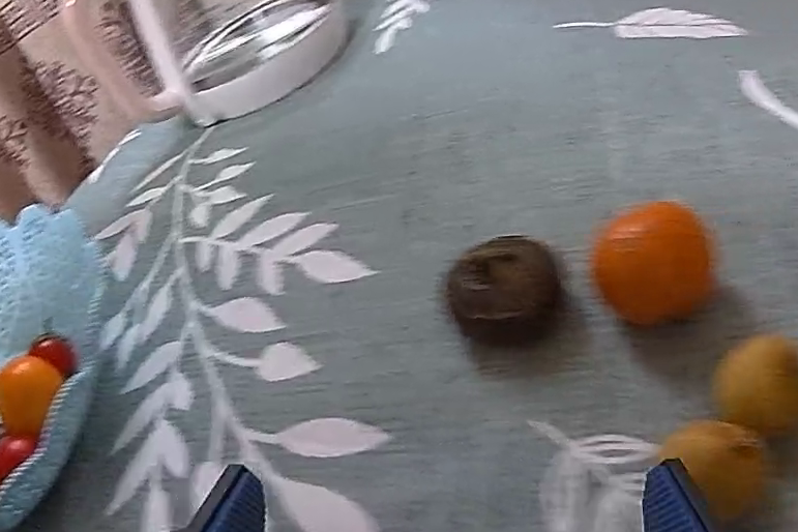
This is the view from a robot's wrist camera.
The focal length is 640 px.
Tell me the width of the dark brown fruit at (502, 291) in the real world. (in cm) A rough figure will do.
4 centimetres.

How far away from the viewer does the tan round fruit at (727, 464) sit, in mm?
135 millimetres.

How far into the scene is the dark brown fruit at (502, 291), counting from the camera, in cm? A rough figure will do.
20 centimetres.

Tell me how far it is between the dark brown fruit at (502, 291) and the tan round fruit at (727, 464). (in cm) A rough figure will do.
9 centimetres.

